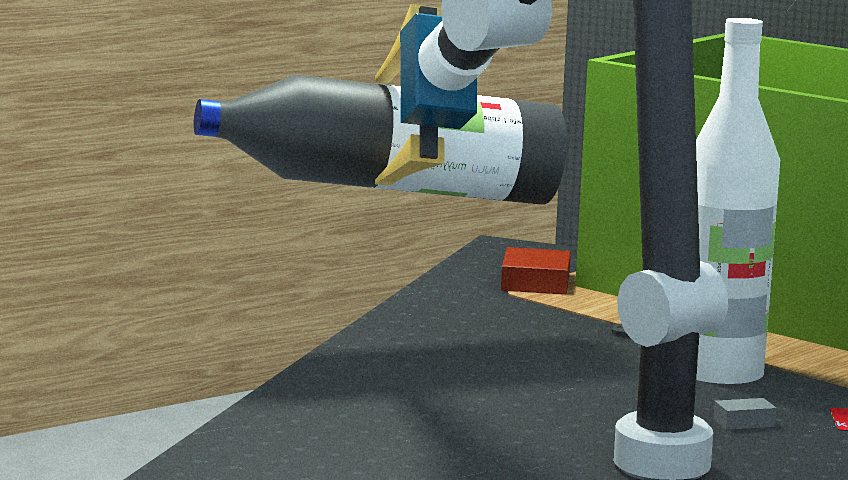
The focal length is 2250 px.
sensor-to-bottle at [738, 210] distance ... 185 cm
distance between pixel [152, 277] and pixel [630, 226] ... 258 cm
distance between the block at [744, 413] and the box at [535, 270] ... 40 cm
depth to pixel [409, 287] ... 214 cm
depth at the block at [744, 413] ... 178 cm
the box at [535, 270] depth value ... 213 cm
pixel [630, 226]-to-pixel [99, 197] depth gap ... 235 cm
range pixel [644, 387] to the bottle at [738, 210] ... 25 cm
